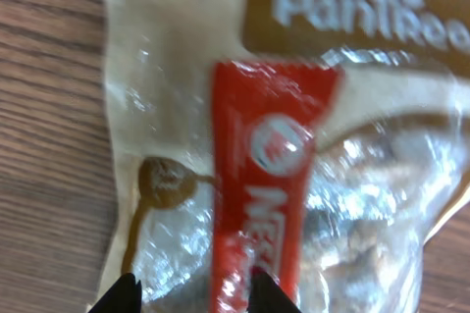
Query: In standard image coordinates, is the x value of the snack pouch seen at [405, 141] greater than half the image width?
Result: Yes
Query: Looking at a transparency of this image from the side where it reads correctly, is the snack pouch seen at [405, 141] to the left or right?
Result: Right
